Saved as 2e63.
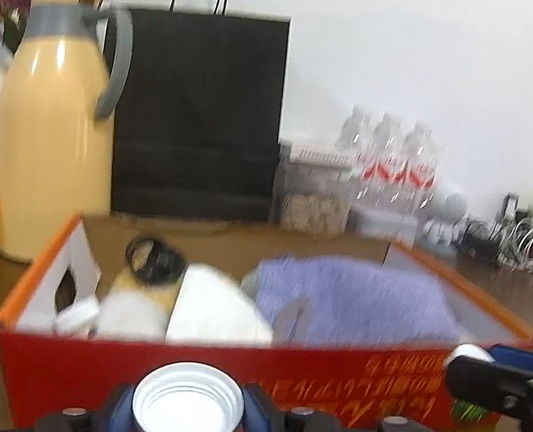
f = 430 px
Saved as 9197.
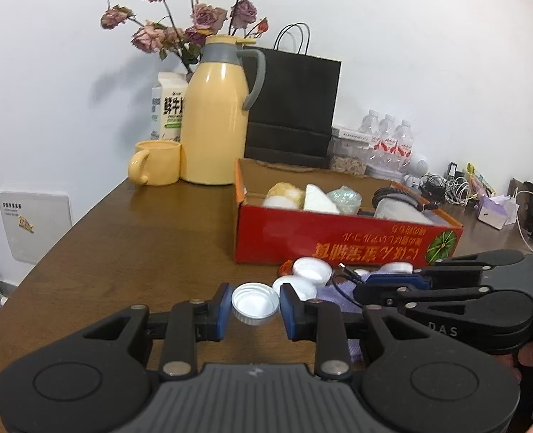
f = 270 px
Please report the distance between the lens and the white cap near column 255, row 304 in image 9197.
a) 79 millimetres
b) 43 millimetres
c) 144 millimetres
c
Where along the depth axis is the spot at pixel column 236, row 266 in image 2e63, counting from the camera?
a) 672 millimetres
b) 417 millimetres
b
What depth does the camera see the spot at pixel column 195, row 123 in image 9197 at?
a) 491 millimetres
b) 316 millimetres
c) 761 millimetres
a
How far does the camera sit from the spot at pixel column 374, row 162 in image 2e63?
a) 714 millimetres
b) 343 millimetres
a
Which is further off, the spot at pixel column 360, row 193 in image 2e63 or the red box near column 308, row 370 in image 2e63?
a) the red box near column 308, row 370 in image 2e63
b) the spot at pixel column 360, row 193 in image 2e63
b
